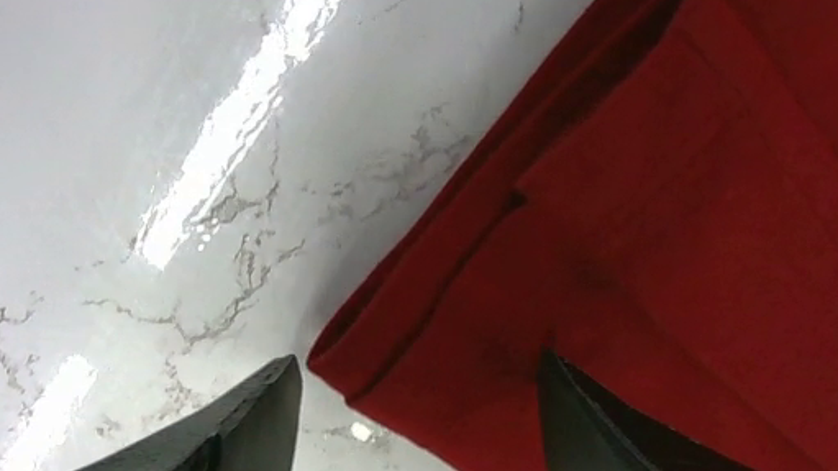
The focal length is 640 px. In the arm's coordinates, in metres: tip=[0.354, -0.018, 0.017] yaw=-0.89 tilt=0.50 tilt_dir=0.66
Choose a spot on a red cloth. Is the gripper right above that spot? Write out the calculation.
Red cloth: at (696, 209)
Going straight down, the gripper lands at: (415, 373)
Offset right in the picture ≈ 0.054 m
Offset up in the picture ≈ 0.041 m
Picture right, in the arm's axes = (cos(yaw), sin(yaw)) = (cos(-0.89), sin(-0.89)) = (0.629, -0.777)
Picture up, in the arm's axes = (-sin(yaw), cos(yaw)) = (0.777, 0.629)
Move = offset right * picture right + offset up * picture up = 0.054 * (0.629, -0.777) + 0.041 * (0.777, 0.629) = (0.066, -0.016) m
Target = tip + move = (0.354, -0.018) + (0.066, -0.016) = (0.420, -0.034) m
Distance to move = sqrt(0.066^2 + (-0.016)^2) = 0.068 m
Lined up (within 0.02 m)? 0.068 >= 0.02, so no
